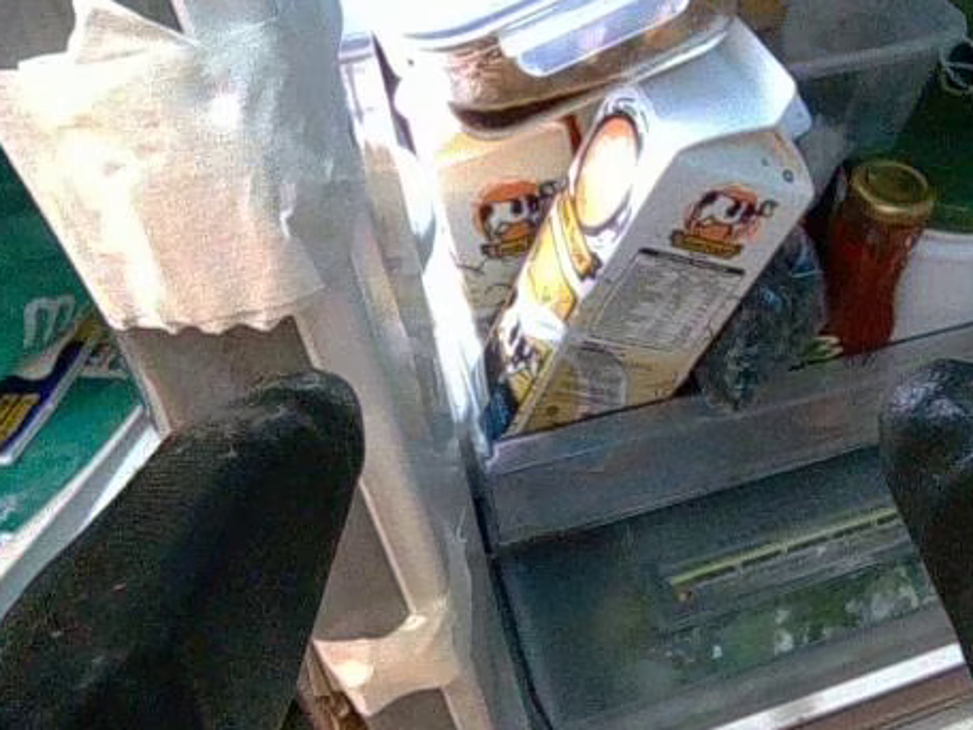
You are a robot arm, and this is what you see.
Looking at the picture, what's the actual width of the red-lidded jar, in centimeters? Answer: 3.7 centimetres.
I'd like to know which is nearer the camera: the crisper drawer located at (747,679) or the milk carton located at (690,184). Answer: The milk carton.
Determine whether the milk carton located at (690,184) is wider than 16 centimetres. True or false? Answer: False.
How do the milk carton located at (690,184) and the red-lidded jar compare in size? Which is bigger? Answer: The milk carton.
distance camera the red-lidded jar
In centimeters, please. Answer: 37.9 centimetres.
